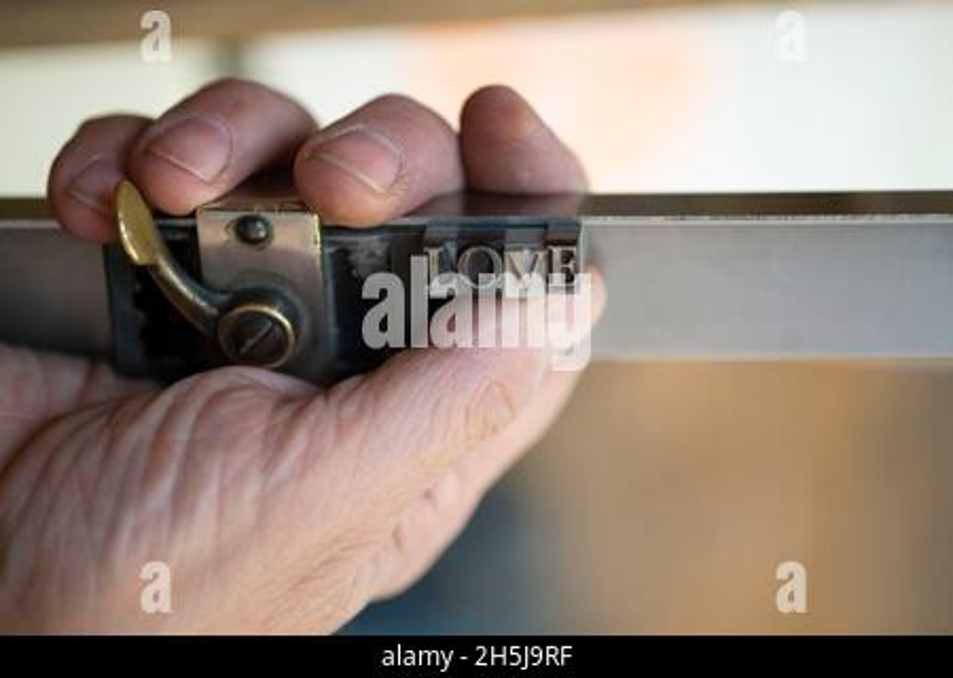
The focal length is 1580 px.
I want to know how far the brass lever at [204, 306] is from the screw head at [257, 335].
roughly 11 millimeters
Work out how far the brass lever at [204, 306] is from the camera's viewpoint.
roughly 297 millimeters
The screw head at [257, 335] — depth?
roughly 298 millimeters
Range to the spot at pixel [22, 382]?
roughly 335 millimeters
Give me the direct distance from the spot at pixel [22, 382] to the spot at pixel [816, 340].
roughly 165 millimeters
